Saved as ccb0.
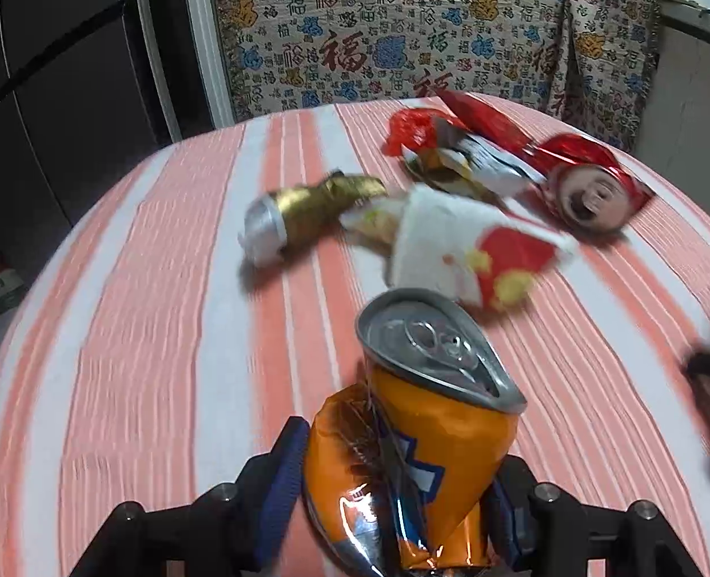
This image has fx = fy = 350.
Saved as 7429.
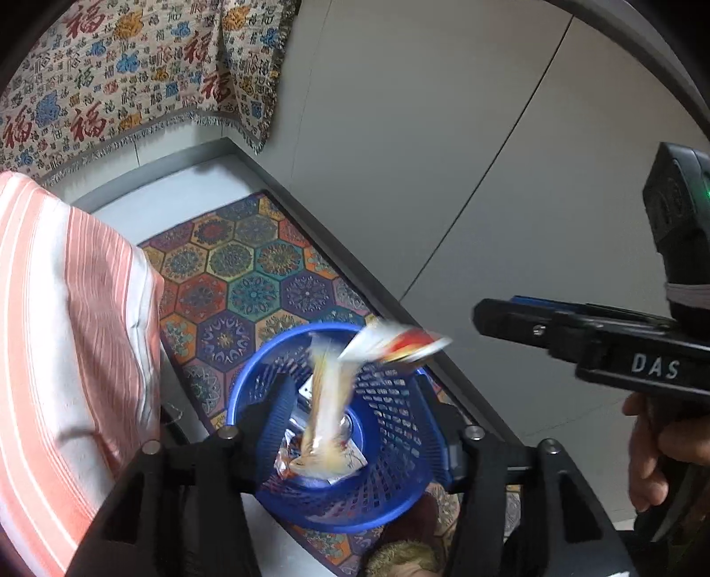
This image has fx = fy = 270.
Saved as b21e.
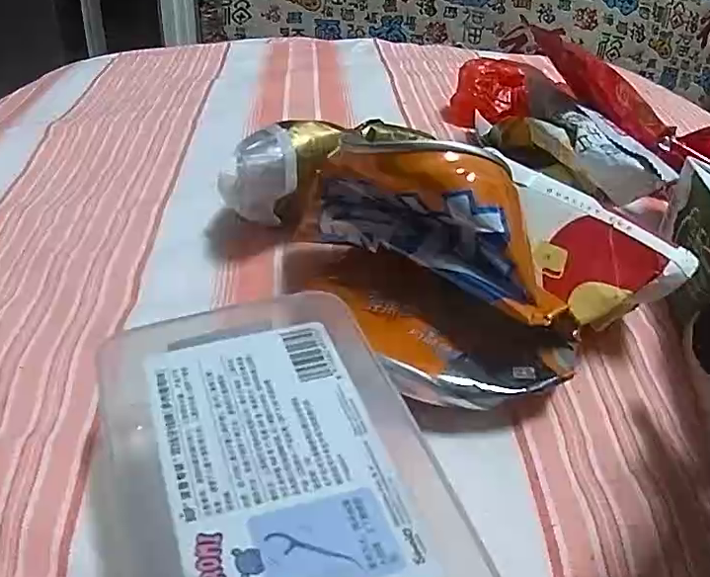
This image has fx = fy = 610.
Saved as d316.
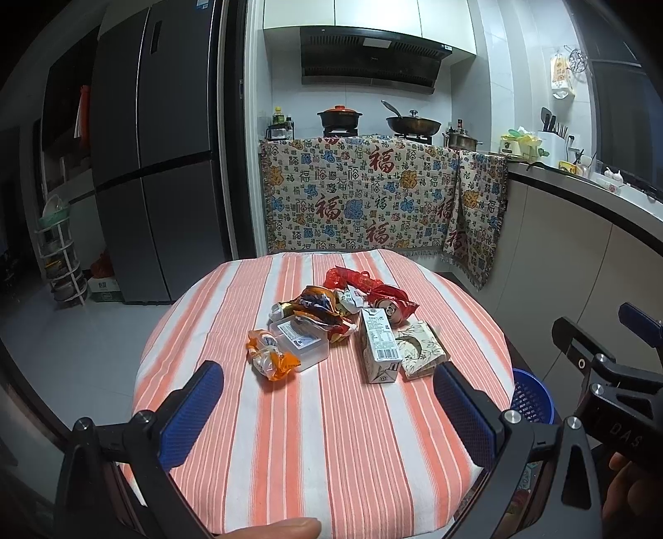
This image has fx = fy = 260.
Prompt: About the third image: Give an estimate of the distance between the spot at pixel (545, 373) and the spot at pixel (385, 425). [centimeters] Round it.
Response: 6

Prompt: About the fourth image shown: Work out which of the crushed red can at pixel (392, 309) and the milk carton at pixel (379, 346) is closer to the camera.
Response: milk carton

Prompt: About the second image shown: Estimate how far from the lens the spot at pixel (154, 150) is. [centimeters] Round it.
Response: 63

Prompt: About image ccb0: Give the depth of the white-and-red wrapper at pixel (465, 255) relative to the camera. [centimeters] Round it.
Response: 15

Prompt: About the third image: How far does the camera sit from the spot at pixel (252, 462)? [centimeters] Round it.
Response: 11

